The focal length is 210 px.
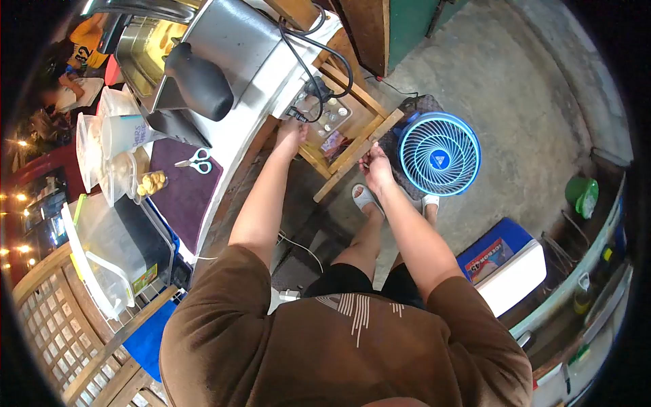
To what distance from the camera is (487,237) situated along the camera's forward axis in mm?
1168

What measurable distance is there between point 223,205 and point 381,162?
1.255 feet

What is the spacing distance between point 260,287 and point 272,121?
11.30 inches

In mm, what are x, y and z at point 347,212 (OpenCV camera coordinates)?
(139, -5, 1206)

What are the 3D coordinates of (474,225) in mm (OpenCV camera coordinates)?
(988, 79, 1102)

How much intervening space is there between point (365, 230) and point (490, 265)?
2.510ft

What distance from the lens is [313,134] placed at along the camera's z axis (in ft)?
1.874

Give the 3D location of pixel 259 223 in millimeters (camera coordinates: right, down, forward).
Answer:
(-118, 17, 372)

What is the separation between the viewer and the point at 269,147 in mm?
453

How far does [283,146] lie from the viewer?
0.407 meters

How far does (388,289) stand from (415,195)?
328 mm

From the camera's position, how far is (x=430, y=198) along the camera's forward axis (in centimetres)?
104.1

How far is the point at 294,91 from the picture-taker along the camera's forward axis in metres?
0.298

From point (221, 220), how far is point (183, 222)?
110 millimetres

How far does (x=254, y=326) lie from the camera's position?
186 millimetres

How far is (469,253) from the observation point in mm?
1142

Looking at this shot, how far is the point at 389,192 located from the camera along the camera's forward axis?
1.366 feet
